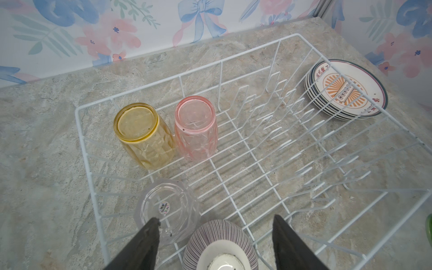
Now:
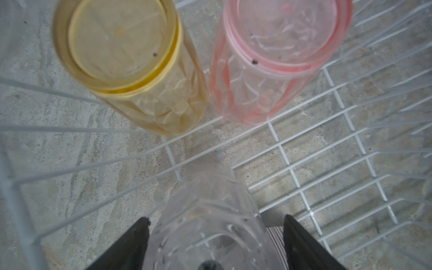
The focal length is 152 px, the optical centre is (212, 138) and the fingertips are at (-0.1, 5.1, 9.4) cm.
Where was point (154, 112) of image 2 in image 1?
[146, 150]
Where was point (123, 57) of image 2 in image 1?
[134, 130]
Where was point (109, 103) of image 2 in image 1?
[128, 146]
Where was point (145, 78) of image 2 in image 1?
[143, 136]
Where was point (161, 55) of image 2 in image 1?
[151, 128]
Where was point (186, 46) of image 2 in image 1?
[161, 125]
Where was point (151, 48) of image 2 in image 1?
[147, 126]
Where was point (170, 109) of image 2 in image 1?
[154, 150]
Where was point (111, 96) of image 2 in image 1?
[129, 142]
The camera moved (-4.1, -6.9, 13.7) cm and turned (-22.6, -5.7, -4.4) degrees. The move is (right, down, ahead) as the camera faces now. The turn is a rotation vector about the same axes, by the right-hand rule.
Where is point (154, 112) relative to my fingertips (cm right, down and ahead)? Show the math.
Same point in image 1: (146, 150)
Lens distortion: small, but non-square pixels can throw off triangulation
Depth ≈ 9.8 cm
Right of the camera = (x - centre x) · depth / focal length = (154 - 212) · 9.8 / 152 = -3.7 cm
Down from the camera = (y - centre y) · depth / focal length = (112 - 138) · 9.8 / 152 = -1.7 cm
From the fingertips = (right, down, depth) - fingertips = (-3.7, -1.7, 9.8) - (-0.1, 5.1, 9.4) = (-3.6, -6.8, 0.4) cm
Is that point where the fingertips would close? no
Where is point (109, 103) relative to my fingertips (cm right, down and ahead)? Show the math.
Same point in image 1: (128, 146)
Lens distortion: small
Corrected for the turn = (128, 146) rotated by (22.6, 5.7, 4.4) degrees = (144, 79)
Parallax in x = 144 - 109 = 35 px
Pixels from centre = 144 - 212 = -68 px
Depth = (focal length · move right - pixels from centre · move ahead) / parallax = (152 · (-4.1) - (-68) · 13.7) / 35 = (-623.2 - (-931.6)) / 35 = 308.4 / 35 = 8.8 cm
Right of the camera = (x - centre x) · depth / focal length = (109 - 212) · 8.8 / 152 = -6.0 cm
Down from the camera = (y - centre y) · depth / focal length = (103 - 138) · 8.8 / 152 = -2.0 cm
From the fingertips = (right, down, depth) - fingertips = (-6.0, -2.0, 8.8) - (-0.1, 5.1, 9.4) = (-5.9, -7.1, -0.6) cm
Is that point where the fingertips would close? no
